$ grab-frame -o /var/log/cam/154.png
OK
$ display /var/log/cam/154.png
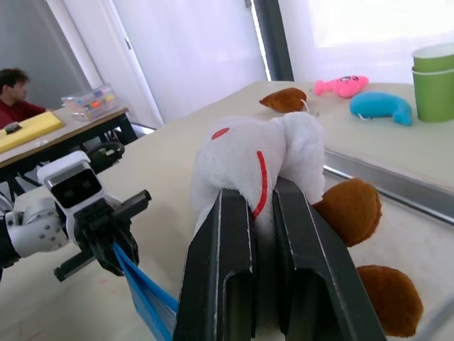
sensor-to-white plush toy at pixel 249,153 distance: 89 mm.
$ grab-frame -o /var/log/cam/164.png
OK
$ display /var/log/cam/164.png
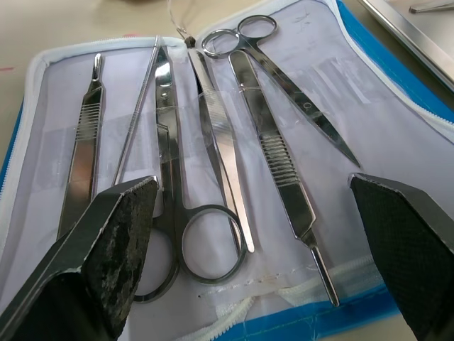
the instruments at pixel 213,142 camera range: 114 mm.
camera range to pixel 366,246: 86 mm.
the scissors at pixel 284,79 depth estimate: 129 mm.
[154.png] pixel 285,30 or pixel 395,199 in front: Pixel 395,199.
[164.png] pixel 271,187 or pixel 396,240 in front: Pixel 396,240.
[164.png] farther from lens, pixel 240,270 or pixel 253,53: Pixel 253,53.
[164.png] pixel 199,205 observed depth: 102 mm.
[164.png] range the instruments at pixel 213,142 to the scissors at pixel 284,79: 47 mm.
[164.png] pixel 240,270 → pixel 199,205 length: 28 mm.
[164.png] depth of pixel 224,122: 119 mm.
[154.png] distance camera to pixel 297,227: 67 mm.
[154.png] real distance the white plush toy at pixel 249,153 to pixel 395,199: 300 mm.
